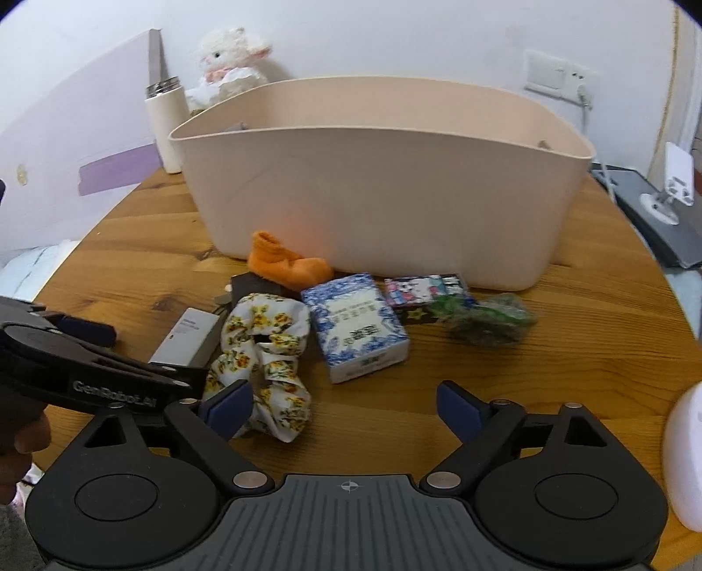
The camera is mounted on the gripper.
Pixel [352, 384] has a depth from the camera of 19 cm.
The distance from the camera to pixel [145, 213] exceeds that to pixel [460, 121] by 7 cm.
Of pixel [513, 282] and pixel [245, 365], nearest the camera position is pixel [245, 365].
